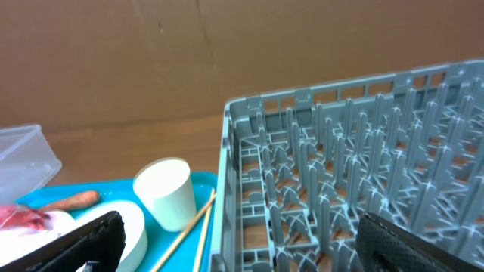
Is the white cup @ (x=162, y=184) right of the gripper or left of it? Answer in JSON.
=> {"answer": "left"}
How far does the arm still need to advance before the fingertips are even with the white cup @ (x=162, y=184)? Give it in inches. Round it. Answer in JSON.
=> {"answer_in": 8}
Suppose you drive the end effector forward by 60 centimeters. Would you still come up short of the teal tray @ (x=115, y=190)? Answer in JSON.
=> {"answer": false}
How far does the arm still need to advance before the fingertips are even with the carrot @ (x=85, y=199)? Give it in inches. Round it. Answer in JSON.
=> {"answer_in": 10}
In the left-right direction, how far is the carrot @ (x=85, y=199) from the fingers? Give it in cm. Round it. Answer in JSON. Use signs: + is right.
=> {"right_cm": -27}
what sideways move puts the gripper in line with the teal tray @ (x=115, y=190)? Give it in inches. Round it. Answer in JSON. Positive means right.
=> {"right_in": -9}
